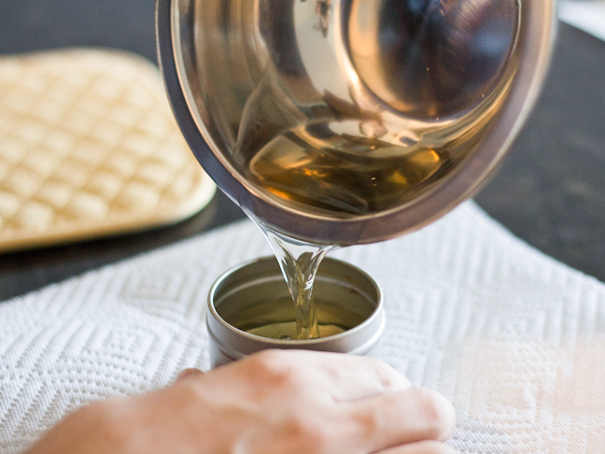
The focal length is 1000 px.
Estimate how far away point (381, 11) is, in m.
0.35
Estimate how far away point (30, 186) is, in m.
0.51
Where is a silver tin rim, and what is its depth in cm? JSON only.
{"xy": [255, 344], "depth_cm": 33.3}
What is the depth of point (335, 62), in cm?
36.5
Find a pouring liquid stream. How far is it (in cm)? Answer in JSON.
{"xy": [299, 283], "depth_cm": 36.4}
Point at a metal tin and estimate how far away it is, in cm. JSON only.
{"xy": [274, 285], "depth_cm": 38.7}
